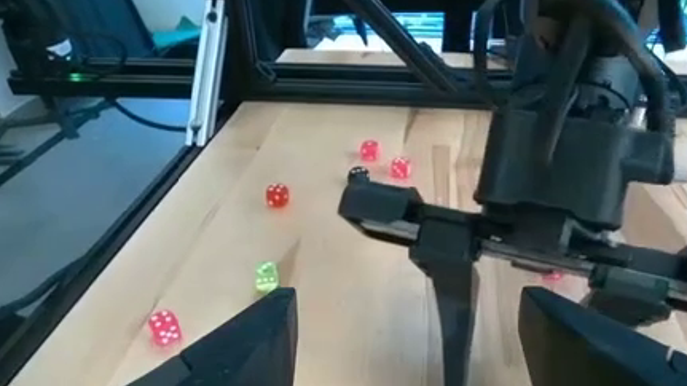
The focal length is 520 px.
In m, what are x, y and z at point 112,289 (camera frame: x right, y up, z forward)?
(-0.146, -0.061, 0.329)

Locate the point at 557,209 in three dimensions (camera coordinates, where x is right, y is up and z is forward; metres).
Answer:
(0.074, -0.006, 0.174)

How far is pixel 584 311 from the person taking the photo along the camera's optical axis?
87 millimetres

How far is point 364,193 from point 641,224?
9.57 inches

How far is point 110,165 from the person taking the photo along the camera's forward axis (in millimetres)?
2133

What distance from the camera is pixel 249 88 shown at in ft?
1.869

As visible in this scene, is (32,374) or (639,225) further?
(639,225)

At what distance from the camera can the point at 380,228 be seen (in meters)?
0.237

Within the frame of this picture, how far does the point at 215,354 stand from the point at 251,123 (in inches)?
18.71

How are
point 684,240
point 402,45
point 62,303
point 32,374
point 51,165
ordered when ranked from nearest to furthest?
point 32,374 < point 62,303 < point 684,240 < point 402,45 < point 51,165

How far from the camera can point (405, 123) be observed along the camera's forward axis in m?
0.521

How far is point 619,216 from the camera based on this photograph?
0.164 meters

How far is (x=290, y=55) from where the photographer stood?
701 millimetres

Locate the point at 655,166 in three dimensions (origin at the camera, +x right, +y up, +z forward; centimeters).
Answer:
(9.8, 0.8, 15.7)

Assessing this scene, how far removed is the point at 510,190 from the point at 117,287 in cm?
26.1

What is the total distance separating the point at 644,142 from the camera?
0.522ft

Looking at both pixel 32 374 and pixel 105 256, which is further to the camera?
pixel 105 256

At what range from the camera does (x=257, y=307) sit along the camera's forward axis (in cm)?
9.4

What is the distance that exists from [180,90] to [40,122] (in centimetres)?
232.6

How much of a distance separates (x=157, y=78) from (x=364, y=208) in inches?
17.86

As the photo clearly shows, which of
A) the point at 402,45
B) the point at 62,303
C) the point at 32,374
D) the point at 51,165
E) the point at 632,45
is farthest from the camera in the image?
the point at 51,165

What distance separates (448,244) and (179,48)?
3.198 meters

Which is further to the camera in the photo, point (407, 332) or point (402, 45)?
point (402, 45)
